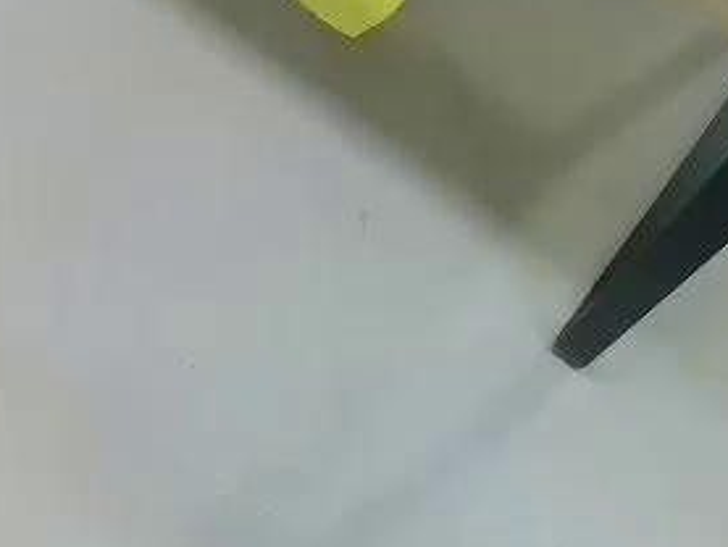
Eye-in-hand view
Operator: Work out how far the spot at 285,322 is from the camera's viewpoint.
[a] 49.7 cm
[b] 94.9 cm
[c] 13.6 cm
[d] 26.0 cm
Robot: d
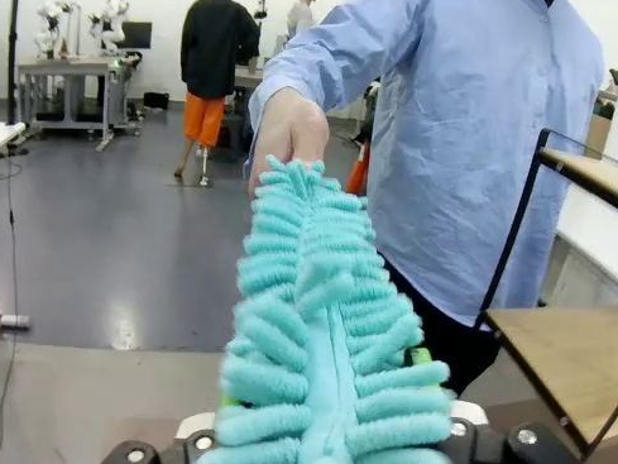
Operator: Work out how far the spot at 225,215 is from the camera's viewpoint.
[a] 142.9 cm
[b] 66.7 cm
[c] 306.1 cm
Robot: c
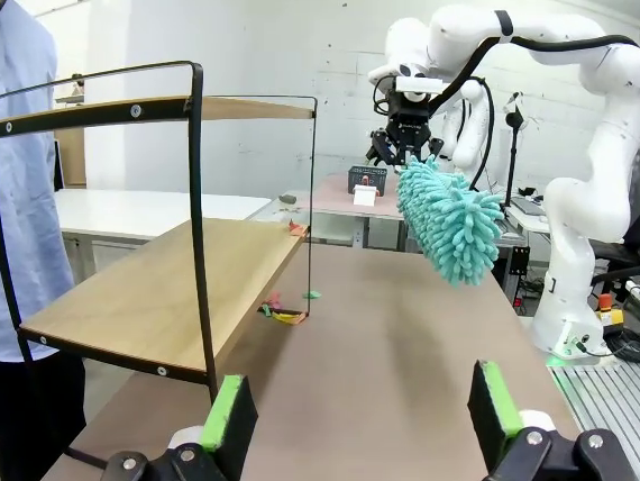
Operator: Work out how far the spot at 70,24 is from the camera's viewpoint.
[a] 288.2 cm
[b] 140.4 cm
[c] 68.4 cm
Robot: a
